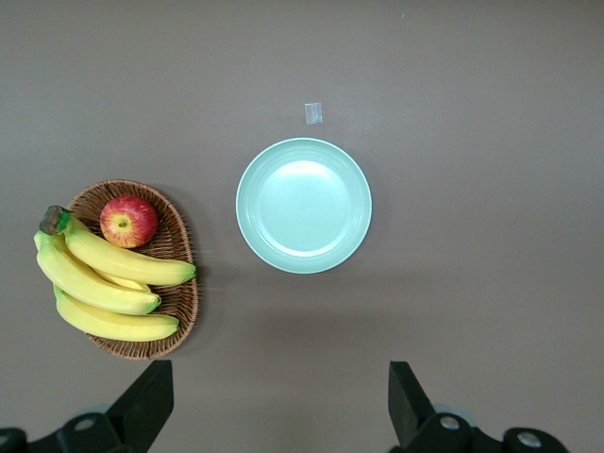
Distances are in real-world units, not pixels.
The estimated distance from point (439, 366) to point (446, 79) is 43.3 centimetres.
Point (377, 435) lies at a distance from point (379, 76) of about 55.9 centimetres.
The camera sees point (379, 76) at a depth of 52.9 centimetres.
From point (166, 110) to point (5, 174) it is 28.6 centimetres.
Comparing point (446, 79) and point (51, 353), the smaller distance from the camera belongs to point (446, 79).
